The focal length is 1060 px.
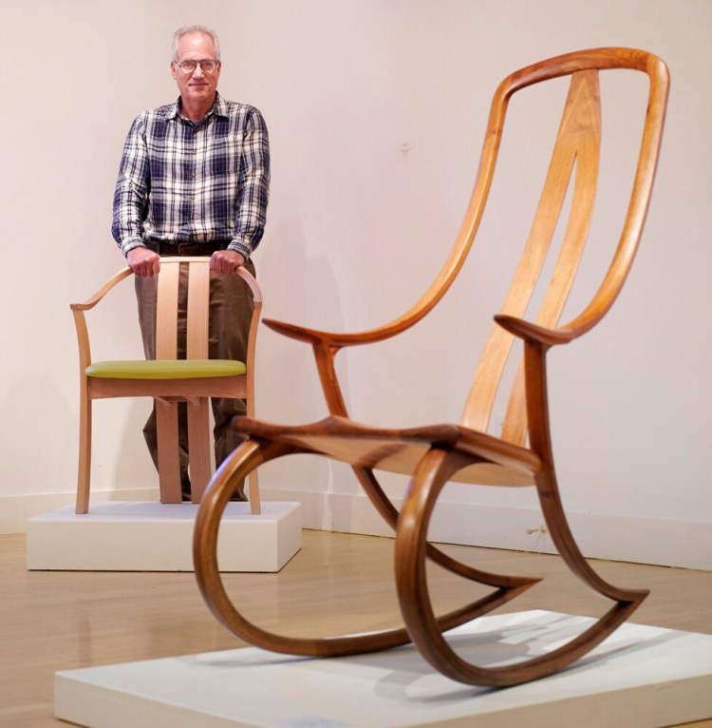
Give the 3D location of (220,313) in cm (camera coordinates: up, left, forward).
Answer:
(17, 46, 363)

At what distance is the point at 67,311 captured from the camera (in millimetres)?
4129

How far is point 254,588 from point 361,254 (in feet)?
5.28

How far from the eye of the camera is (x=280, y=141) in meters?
4.27

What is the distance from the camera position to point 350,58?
4.02 metres

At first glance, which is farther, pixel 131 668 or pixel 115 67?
pixel 115 67

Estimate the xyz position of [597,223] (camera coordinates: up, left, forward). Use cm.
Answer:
(43, -74, 324)

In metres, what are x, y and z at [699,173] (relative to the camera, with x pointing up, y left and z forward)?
(0.54, -0.98, 3.02)

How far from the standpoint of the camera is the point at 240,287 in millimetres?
3615

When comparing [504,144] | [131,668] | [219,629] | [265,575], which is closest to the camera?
[131,668]

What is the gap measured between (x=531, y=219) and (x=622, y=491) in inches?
36.1

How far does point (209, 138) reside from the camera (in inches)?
146

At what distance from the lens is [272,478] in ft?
14.0

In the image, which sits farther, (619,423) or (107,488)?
(107,488)

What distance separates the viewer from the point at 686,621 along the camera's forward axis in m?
2.26

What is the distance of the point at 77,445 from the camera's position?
4121 millimetres

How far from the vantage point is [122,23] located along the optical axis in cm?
430

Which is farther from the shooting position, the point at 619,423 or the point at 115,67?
the point at 115,67

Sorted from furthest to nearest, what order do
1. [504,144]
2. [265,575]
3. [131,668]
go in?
[504,144] → [265,575] → [131,668]

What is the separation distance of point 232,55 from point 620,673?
11.3ft

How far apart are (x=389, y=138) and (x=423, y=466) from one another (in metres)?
2.73

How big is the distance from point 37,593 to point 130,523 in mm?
427

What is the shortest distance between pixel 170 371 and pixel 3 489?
4.36 feet
